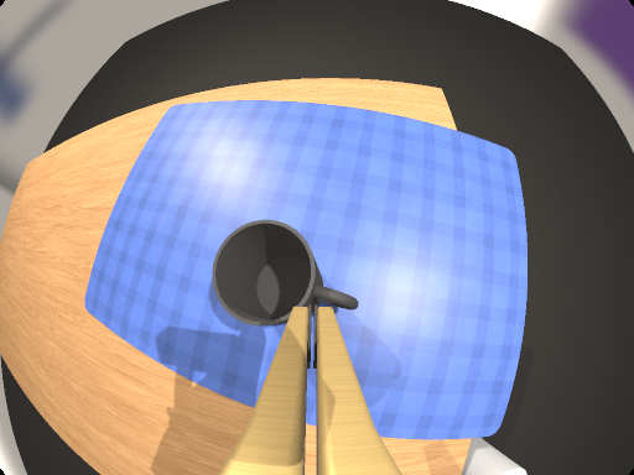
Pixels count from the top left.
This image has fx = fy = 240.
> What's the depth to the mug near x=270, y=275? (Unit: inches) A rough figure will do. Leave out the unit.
11
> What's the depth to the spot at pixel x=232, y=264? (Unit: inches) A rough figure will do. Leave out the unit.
8
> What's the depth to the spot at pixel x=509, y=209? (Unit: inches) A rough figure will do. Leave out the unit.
11
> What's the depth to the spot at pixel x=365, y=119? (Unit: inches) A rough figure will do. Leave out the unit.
13
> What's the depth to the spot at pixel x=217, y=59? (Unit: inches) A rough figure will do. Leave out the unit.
68
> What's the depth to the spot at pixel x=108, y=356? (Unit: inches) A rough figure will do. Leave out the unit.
10
